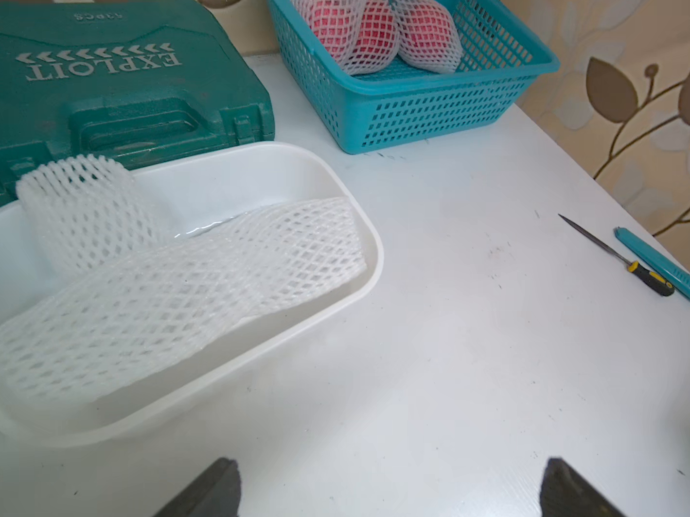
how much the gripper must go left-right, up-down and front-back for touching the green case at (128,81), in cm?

23.5 to the left, 11.2 up and 27.6 forward

